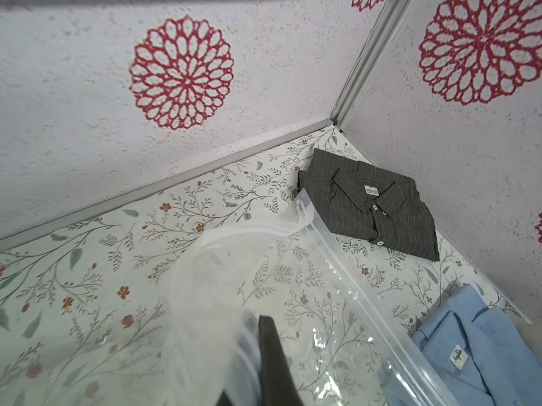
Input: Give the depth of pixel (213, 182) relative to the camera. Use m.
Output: 0.457
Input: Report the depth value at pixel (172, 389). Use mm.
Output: 287
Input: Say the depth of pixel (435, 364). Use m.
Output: 0.365
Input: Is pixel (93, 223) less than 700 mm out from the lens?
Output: yes
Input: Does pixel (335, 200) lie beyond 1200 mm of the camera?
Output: no
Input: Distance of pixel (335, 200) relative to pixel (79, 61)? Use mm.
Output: 437
